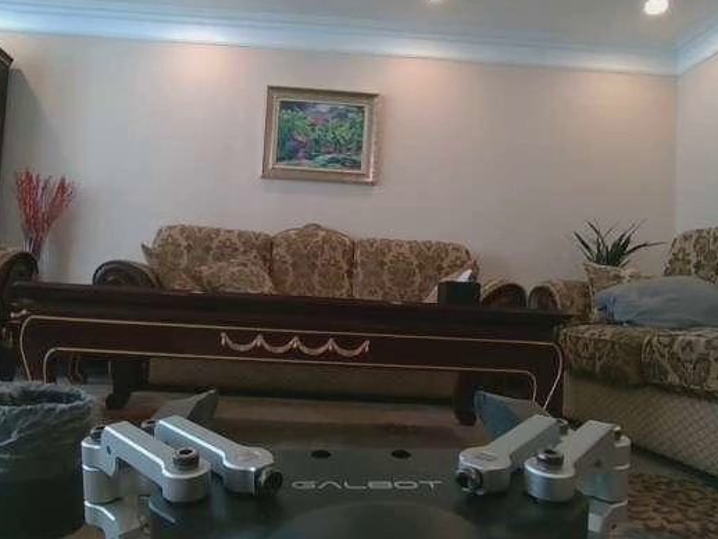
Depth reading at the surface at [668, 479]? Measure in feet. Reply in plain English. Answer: Looks like 5.7 ft.
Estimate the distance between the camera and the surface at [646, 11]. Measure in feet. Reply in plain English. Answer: Looks like 12.2 ft.
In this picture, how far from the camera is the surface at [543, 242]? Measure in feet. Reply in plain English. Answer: 12.9 ft or so.
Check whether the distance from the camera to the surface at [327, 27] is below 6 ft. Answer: No
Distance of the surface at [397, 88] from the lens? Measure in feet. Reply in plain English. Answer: It's about 12.9 ft away.
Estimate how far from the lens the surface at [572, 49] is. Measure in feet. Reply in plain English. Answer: Its depth is about 13.4 ft.
